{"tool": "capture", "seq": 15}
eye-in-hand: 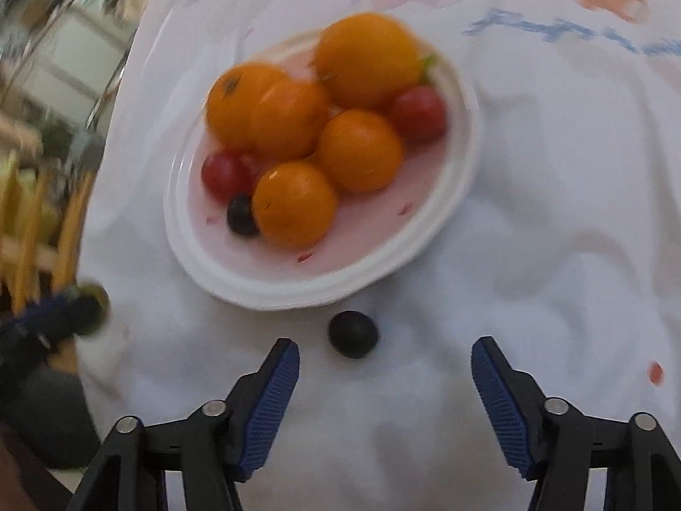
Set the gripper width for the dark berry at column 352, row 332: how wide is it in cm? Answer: 2.4 centimetres
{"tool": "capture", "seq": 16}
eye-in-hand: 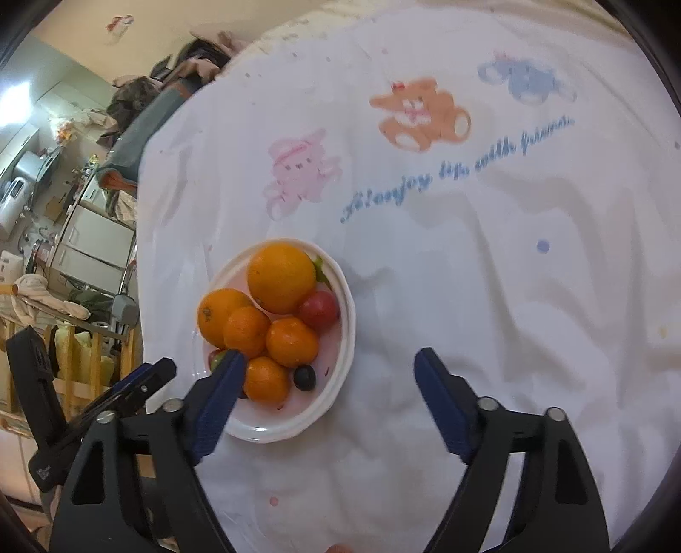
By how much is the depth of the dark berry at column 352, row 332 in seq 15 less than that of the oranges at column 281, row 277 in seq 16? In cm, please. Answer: 5.8 centimetres
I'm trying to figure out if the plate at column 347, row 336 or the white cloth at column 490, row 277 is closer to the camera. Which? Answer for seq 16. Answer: The white cloth
